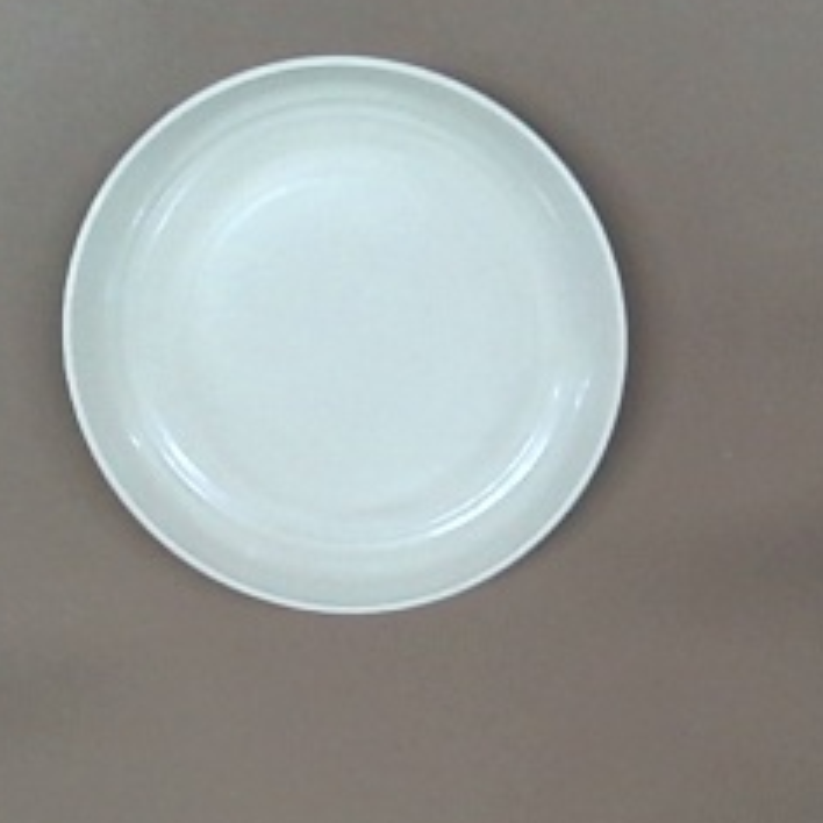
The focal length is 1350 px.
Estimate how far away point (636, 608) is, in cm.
53.2
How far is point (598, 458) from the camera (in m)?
0.487
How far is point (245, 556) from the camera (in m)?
0.510
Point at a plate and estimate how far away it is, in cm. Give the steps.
Pixel: (350, 301)
Endpoints: (64, 334), (625, 334)
Apparent size = 625 − 64 = 561 px
Actual size ≈ 19.8 cm
Depth = focal length × actual size / apparent size = 1350 × 19.8 / 561 = 47.6 cm
